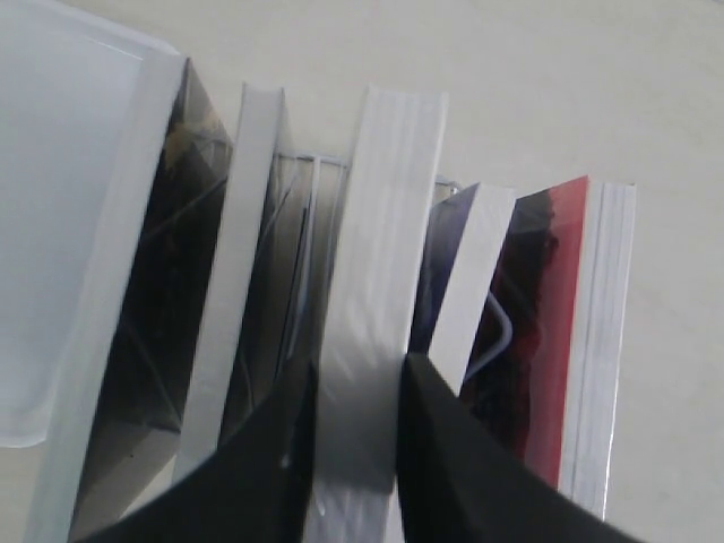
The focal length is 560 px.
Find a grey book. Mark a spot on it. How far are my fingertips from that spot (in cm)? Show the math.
Where the fingertips would meet: pixel (357, 396), depth ≈ 12.0 cm
Grey book: pixel (379, 259), depth ≈ 10.5 cm
Forward = object depth - fingertip depth = 10.5 - 12.0 = -1.5 cm
Right of the fingertips ≈ 0.4 cm
Down from the fingertips ≈ -3.0 cm
Straight-line distance = sqrt(forward^2 + right^2 + down^2) = sqrt((-1.5)^2 + 0.4^2 + (-3.0)^2) = 3.4 cm
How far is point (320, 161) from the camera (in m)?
0.374
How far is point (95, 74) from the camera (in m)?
0.357
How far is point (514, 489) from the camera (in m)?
0.066
